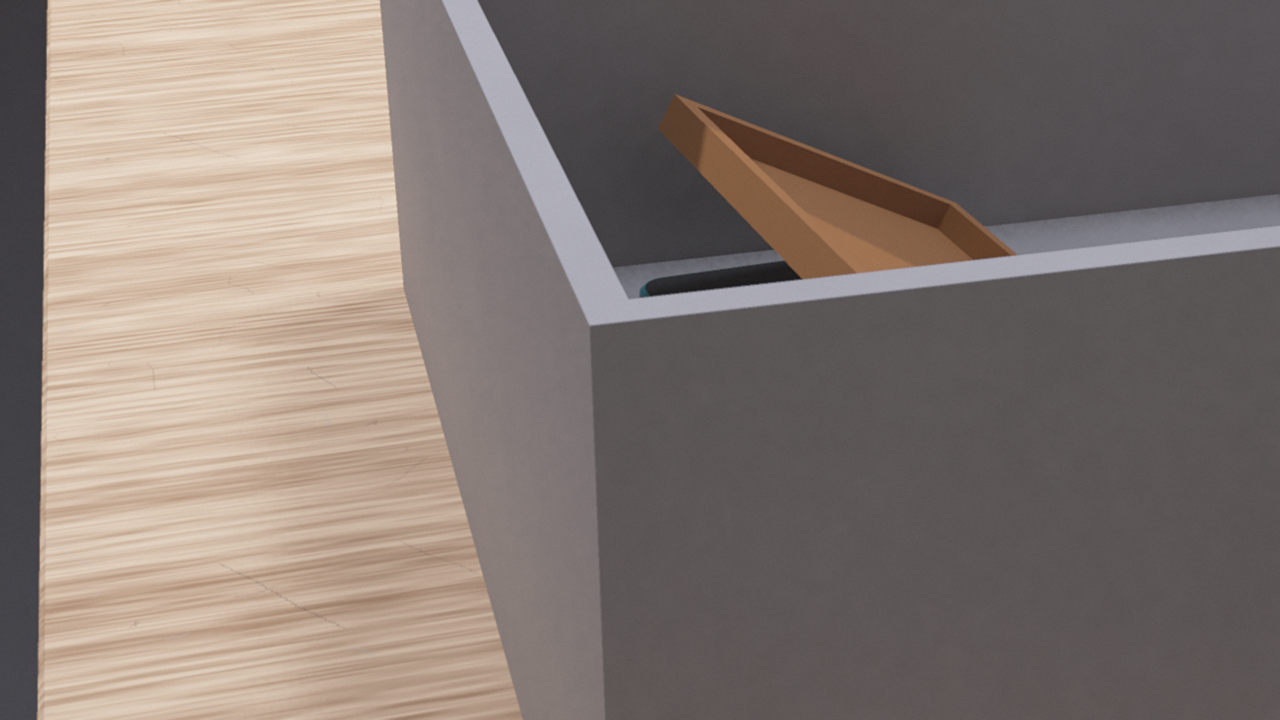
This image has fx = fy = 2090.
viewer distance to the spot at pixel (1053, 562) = 0.398 m.
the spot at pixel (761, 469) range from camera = 0.375 m.
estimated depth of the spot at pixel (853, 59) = 0.771 m.
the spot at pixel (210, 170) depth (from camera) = 0.896 m.
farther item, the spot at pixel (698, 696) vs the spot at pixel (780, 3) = The spot at pixel (780, 3).
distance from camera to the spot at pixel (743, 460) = 0.373 m.
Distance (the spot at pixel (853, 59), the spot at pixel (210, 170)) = 0.294 m.
